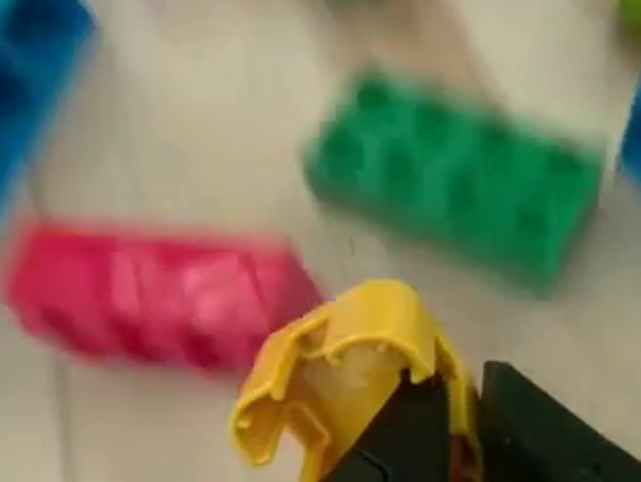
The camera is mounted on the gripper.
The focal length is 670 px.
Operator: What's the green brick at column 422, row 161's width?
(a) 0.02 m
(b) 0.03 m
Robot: (b) 0.03 m
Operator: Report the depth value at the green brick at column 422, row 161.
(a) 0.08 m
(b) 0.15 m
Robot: (b) 0.15 m
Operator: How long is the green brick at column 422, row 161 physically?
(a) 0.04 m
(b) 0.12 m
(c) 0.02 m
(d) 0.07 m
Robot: (d) 0.07 m
